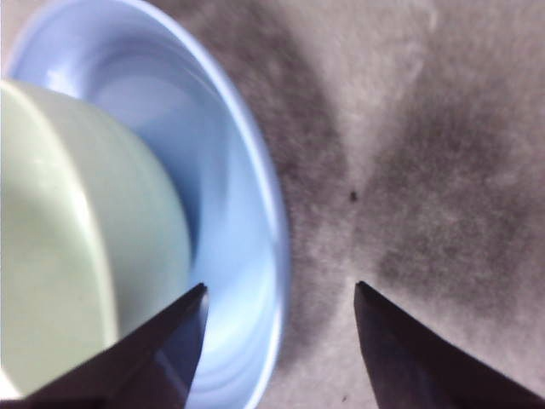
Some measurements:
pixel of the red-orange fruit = no red-orange fruit visible
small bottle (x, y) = can't see any small bottle
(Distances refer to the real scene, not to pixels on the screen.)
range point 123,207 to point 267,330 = 73 mm
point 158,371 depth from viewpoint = 86 mm
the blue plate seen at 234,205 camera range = 159 mm
